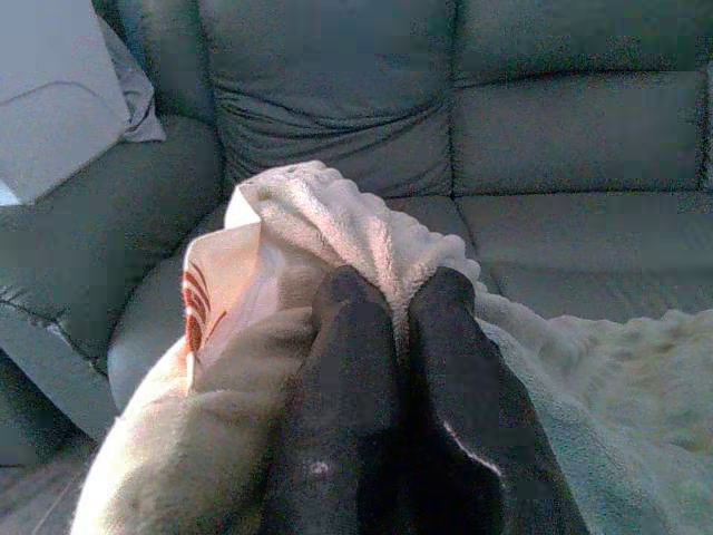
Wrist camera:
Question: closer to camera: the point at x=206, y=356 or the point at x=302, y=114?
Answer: point at x=206, y=356

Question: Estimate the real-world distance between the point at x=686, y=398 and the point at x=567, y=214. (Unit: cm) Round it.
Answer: 85

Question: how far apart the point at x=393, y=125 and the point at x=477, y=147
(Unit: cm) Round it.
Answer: 19

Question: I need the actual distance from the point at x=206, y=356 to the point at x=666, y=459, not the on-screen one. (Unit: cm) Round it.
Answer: 10

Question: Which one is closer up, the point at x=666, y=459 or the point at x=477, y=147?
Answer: point at x=666, y=459

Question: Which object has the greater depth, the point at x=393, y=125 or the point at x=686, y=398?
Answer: point at x=393, y=125

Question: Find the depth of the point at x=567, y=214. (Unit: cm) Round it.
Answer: 90

